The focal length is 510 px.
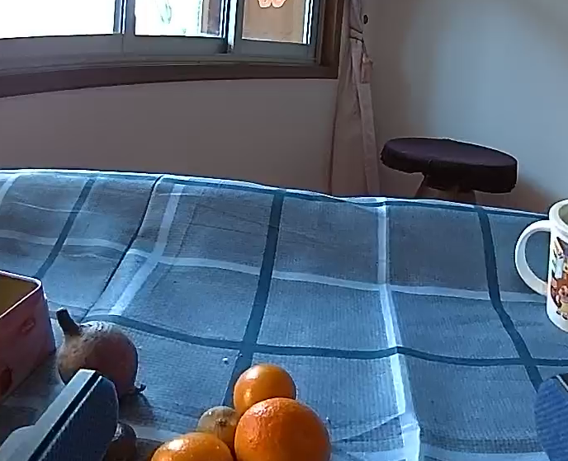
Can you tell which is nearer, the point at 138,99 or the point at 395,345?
the point at 395,345

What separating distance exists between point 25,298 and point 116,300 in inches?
3.80

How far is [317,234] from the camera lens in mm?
476

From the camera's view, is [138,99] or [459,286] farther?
[138,99]

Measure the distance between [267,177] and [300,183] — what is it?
0.850 feet

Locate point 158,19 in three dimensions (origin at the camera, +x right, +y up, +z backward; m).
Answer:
(-0.454, 0.741, -1.644)

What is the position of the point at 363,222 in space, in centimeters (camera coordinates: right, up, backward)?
(7.6, 0.8, -48.2)

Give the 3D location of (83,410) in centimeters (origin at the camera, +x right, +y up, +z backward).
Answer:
(-4.2, -3.7, -9.6)

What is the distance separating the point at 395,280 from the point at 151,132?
1.354 m

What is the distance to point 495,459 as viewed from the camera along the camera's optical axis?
243 mm

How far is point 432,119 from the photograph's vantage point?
2.522m

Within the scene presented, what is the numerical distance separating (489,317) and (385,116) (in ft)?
7.861

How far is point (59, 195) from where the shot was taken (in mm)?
508

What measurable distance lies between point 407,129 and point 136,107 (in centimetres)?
155.8

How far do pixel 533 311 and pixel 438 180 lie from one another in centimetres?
171.0

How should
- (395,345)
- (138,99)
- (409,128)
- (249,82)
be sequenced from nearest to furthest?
(395,345) → (138,99) → (249,82) → (409,128)

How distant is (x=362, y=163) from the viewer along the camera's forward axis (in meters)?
2.521

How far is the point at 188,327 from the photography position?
1.204ft

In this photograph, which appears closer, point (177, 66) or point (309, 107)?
point (177, 66)

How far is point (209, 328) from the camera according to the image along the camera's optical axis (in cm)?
37.0

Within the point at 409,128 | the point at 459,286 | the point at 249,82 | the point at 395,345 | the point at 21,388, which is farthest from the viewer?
the point at 409,128

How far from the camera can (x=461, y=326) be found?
38.5cm

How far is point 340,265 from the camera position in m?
0.454
